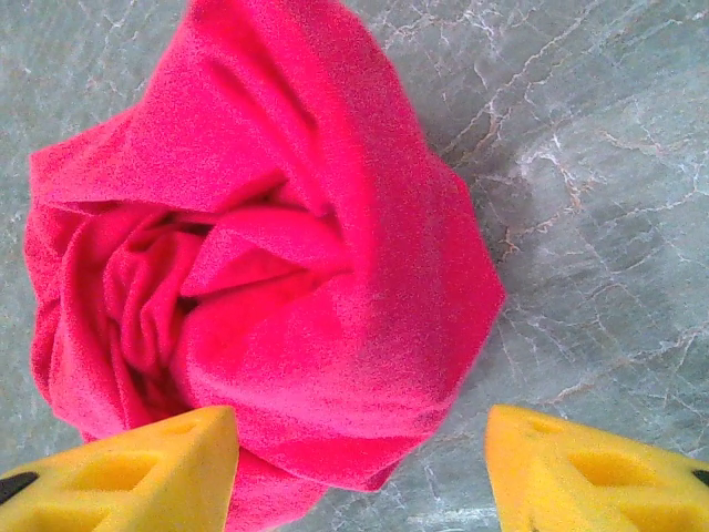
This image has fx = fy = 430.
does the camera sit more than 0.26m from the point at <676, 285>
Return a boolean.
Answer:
false
